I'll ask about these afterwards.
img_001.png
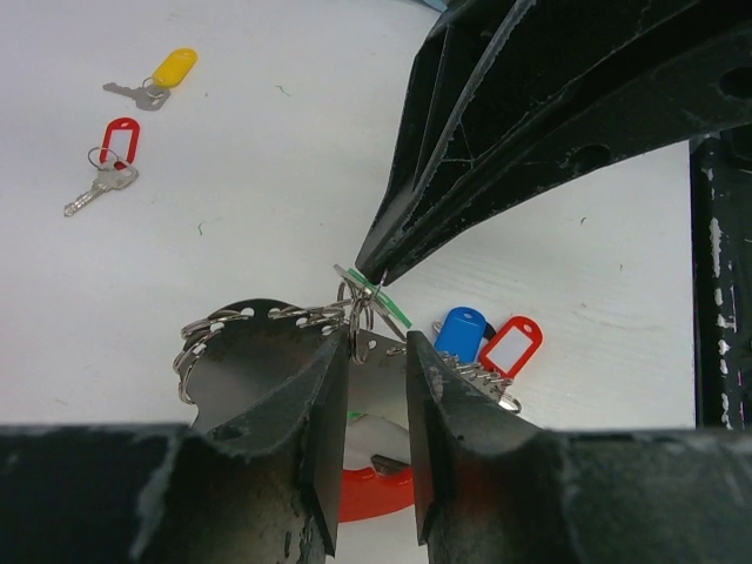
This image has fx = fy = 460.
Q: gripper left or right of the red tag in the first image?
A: left
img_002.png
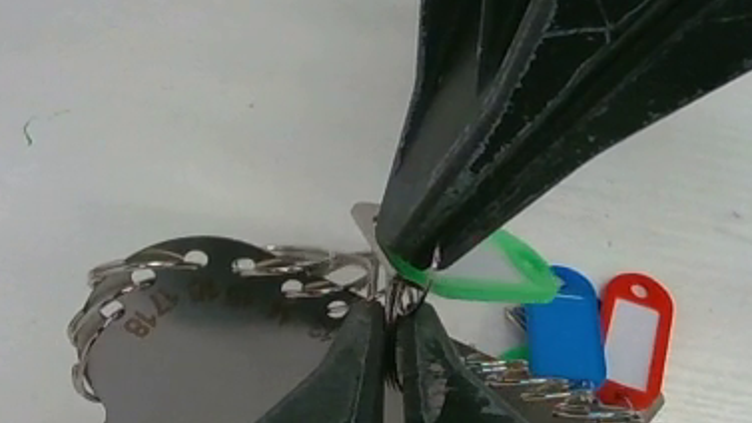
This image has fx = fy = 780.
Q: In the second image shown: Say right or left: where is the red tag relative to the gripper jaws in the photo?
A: right
